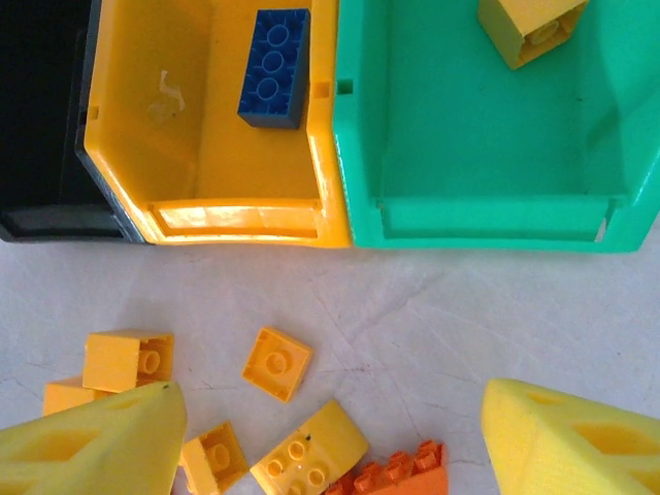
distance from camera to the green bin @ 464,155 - 21.6 centimeters
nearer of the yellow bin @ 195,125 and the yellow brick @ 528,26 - the yellow brick
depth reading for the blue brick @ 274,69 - 23.4 centimeters
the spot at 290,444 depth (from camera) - 20.6 centimeters
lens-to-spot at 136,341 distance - 23.0 centimeters
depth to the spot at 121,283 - 27.6 centimeters
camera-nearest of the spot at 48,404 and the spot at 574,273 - the spot at 574,273
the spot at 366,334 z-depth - 22.4 centimeters
